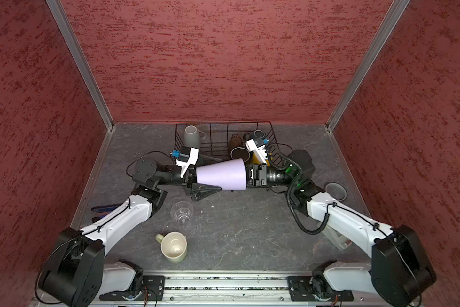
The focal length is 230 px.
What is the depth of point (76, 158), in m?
0.965
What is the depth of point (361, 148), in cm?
104.5
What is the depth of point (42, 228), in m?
0.786
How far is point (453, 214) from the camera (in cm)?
64.3
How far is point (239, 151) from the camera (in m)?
0.969
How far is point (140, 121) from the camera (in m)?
1.280
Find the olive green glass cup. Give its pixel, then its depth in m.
(235, 140), 1.040 m
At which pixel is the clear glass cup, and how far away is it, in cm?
(183, 210), 88.0 cm
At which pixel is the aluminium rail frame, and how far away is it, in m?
(252, 296), 0.741 m
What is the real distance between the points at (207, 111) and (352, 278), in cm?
90.3
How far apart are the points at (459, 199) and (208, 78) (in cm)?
92.3
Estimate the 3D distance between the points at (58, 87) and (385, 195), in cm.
130.5
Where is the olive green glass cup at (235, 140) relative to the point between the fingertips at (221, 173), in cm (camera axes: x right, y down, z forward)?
8.4, -10.2, 39.6
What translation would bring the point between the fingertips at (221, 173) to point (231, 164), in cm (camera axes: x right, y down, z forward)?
2.8, -2.8, -2.0
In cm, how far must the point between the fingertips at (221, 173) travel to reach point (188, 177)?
9.1
